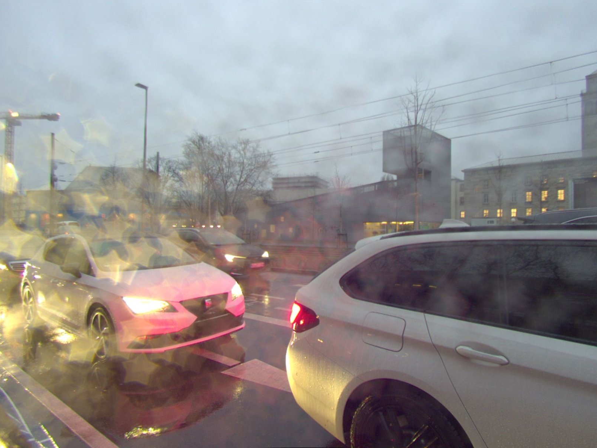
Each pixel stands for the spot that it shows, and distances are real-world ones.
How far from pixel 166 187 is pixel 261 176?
20.5 meters

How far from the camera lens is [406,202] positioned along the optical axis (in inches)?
1688

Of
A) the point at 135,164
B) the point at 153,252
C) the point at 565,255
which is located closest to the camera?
the point at 565,255

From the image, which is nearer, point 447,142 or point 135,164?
point 447,142

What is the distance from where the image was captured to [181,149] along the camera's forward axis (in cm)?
7727

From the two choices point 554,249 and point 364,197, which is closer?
point 554,249

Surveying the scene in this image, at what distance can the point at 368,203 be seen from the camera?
152 feet

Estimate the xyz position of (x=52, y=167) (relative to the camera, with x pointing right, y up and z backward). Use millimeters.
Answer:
(-22196, 5008, -34360)

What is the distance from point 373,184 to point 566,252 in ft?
149

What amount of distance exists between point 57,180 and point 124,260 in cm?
2915

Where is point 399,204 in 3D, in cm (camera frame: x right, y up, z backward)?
(1189, 228, -4336)

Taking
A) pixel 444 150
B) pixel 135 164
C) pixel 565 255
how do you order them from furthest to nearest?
pixel 135 164 > pixel 444 150 > pixel 565 255

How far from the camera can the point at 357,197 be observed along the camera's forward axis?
156 feet

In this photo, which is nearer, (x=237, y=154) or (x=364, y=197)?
(x=364, y=197)

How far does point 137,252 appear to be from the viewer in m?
6.06

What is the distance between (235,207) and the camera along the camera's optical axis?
79.0 m

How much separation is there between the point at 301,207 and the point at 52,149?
30.6 meters

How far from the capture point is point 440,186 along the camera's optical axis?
46.0m

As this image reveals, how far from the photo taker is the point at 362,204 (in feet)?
155

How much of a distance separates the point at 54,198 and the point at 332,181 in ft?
73.0

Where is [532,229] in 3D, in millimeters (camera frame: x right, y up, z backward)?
(1129, -24, -1759)

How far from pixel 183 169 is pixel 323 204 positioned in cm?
2680

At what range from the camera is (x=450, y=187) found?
48.3m
